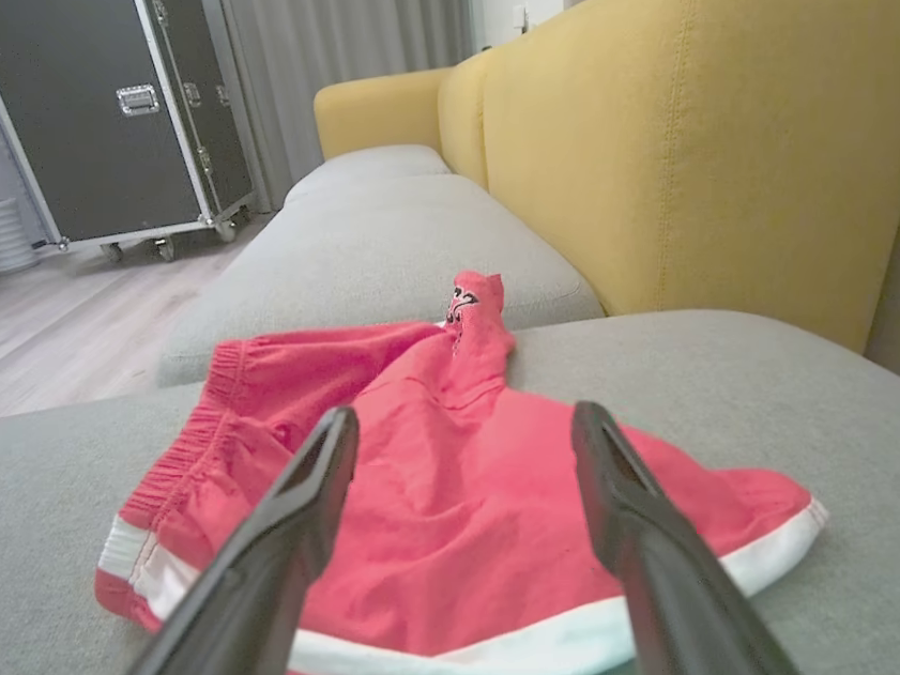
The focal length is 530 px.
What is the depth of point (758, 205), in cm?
53.3
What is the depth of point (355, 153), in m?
2.419
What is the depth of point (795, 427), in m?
0.291
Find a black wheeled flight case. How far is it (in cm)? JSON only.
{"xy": [105, 92], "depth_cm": 211.6}
